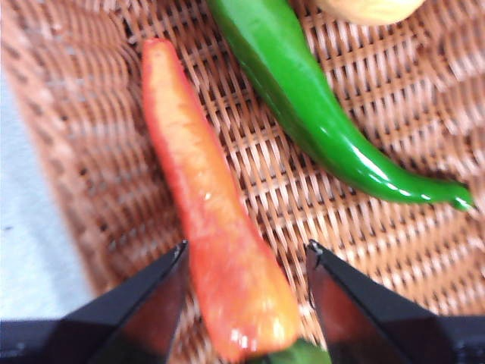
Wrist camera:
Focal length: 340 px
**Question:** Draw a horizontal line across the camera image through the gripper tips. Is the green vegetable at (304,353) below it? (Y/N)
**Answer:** Y.

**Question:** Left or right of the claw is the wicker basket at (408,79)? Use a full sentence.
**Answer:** To center on the wicker basket at (408,79), the arm must translate right.

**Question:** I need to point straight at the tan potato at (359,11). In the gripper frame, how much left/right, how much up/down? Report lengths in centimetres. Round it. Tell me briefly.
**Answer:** Move 5 centimetres to the right and 9 centimetres up.

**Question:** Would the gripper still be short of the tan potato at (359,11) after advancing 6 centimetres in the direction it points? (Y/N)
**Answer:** N

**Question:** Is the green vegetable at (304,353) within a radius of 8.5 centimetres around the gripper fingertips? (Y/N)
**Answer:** Y

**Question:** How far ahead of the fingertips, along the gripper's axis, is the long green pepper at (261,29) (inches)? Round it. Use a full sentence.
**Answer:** The remaining forward travel before the fingers are even with the long green pepper at (261,29) is 2 inches.

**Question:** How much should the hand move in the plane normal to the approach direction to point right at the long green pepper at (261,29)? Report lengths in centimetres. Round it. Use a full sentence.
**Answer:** The gripper should go 1 centimetre to the right and 8 centimetres up.

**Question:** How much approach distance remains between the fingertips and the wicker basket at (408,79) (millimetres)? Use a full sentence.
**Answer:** The axial distance from the jaws to the wicker basket at (408,79) is 63 millimetres.

